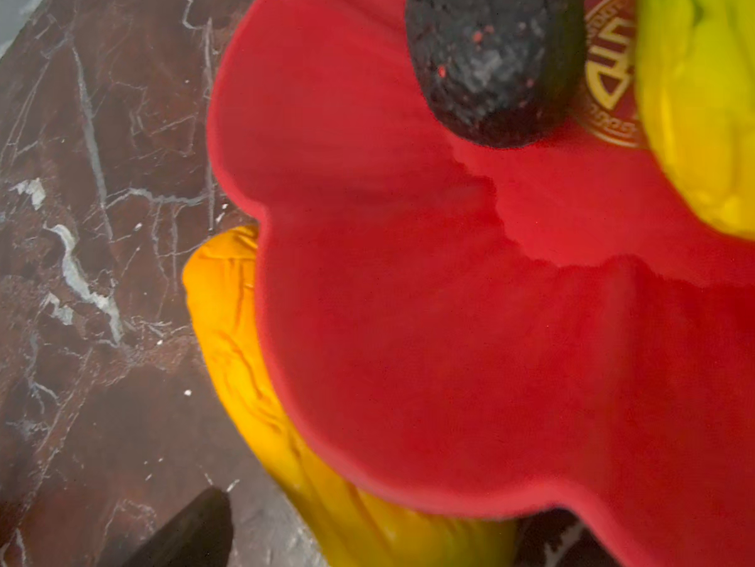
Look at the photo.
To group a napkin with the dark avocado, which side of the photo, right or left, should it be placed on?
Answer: right
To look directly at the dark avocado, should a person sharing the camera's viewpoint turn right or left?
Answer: right
